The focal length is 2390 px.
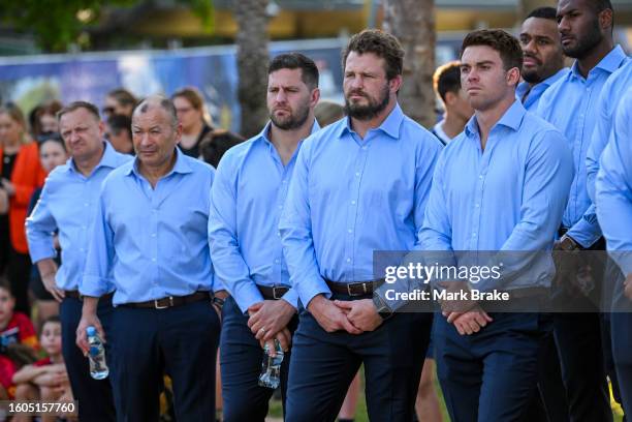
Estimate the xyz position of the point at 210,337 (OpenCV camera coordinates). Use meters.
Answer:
(-0.68, 0.81, 15.35)

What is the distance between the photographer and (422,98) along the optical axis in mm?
21953

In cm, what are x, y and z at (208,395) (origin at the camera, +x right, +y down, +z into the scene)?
(-69, 118, 1527)

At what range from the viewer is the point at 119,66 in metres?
35.9

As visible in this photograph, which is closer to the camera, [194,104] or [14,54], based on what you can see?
[194,104]

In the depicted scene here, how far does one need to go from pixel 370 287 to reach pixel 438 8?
60.2 meters

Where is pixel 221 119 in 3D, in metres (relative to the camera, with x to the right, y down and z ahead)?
(-1.34, -1.29, 33.81)

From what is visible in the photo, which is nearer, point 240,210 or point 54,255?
point 240,210

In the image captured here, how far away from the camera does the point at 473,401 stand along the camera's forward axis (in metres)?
12.1

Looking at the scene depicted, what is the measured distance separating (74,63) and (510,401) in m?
25.6

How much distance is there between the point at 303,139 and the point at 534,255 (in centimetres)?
295

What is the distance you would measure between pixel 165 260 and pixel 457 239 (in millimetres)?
3440

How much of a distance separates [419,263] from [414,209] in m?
0.54

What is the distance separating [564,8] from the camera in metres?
13.5

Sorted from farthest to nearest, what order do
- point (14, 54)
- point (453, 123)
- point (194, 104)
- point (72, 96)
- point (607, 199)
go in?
1. point (14, 54)
2. point (72, 96)
3. point (194, 104)
4. point (453, 123)
5. point (607, 199)

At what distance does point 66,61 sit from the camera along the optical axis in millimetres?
36594

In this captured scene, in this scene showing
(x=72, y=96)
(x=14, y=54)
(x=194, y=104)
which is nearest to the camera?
(x=194, y=104)

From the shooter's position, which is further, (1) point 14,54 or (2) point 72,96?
(1) point 14,54

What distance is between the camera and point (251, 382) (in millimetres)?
14016

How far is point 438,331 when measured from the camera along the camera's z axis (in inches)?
487

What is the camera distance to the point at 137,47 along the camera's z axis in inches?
2864

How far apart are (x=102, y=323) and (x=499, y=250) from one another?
5.40m

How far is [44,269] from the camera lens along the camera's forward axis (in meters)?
18.3
